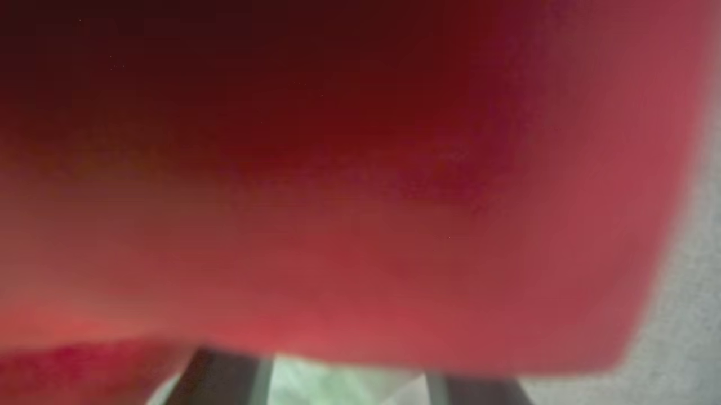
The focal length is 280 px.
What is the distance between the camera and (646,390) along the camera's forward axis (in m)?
0.12

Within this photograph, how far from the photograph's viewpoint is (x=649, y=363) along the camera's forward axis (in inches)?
4.57
